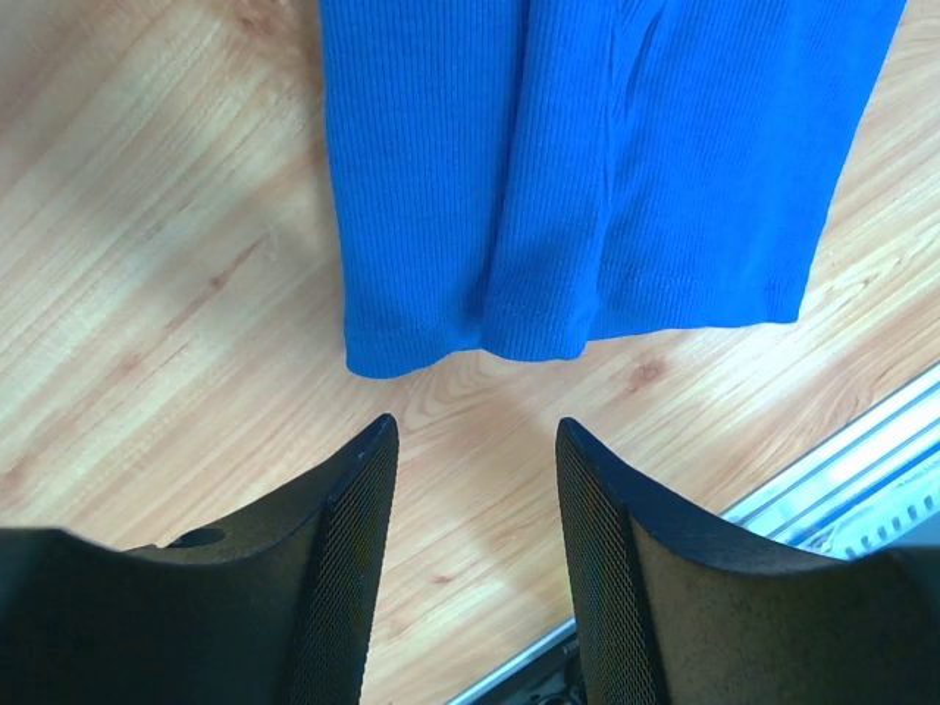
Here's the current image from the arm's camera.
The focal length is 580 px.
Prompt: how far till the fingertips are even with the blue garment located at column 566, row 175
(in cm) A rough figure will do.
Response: 5 cm

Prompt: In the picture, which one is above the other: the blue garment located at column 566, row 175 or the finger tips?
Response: The blue garment located at column 566, row 175

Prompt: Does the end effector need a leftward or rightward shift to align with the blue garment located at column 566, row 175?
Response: Right

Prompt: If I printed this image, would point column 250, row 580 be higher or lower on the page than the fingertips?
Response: Lower

